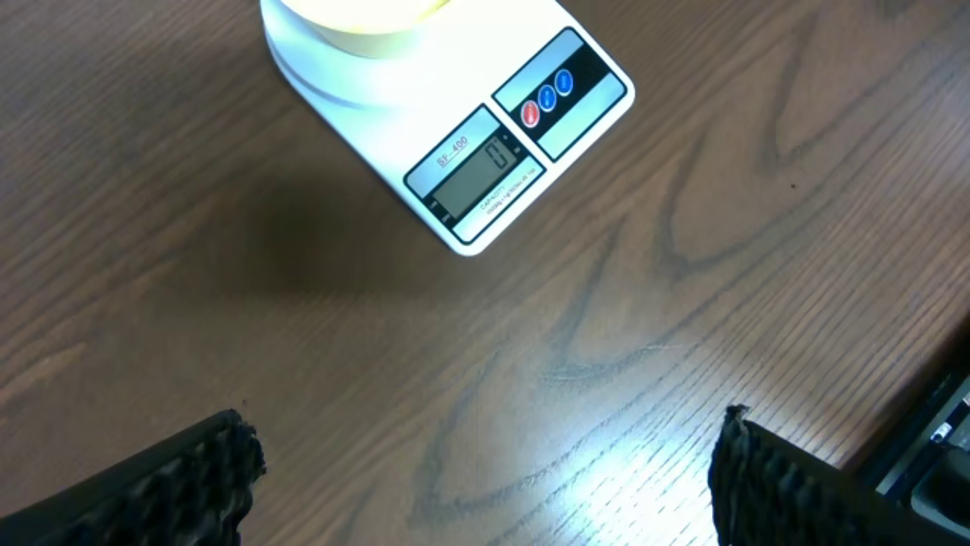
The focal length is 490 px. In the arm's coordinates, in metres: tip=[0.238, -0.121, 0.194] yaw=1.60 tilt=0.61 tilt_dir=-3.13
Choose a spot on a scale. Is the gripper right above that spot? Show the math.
Scale: pixel (473, 114)
Where the gripper would land: (483, 380)
Gap right in the image: about -0.007 m
Gap up in the image: about 0.155 m
Image right, in the arm's axes = (cos(yaw), sin(yaw)) = (cos(1.60), sin(1.60)) = (-0.029, 1.000)
Image up, in the arm's axes = (-sin(yaw), cos(yaw)) = (-1.000, -0.029)
Move = gap right * image right + gap up * image up = -0.007 * (-0.029, 1.000) + 0.155 * (-1.000, -0.029) = (-0.155, -0.011) m
New position = tip + move = (0.238, -0.121) + (-0.155, -0.011) = (0.083, -0.132) m
Distance to move = sqrt((-0.155)^2 + (-0.011)^2) = 0.155 m
Lined up (within 0.02 m)? 0.155 >= 0.02, so no
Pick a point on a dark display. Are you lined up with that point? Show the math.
Dark display: pixel (493, 160)
Where the gripper would land: (483, 380)
Gap right in the image: about 0.005 m
Gap up in the image: about 0.129 m
Image right, in the arm's axes = (cos(yaw), sin(yaw)) = (cos(1.60), sin(1.60)) = (-0.029, 1.000)
Image up, in the arm's axes = (-sin(yaw), cos(yaw)) = (-1.000, -0.029)
Move = gap right * image right + gap up * image up = 0.005 * (-0.029, 1.000) + 0.129 * (-1.000, -0.029) = (-0.129, 0.001) m
New position = tip + move = (0.238, -0.121) + (-0.129, 0.001) = (0.109, -0.120) m
Distance to move = sqrt((-0.129)^2 + 0.001^2) = 0.129 m
Lined up (within 0.02 m)? 0.129 >= 0.02, so no
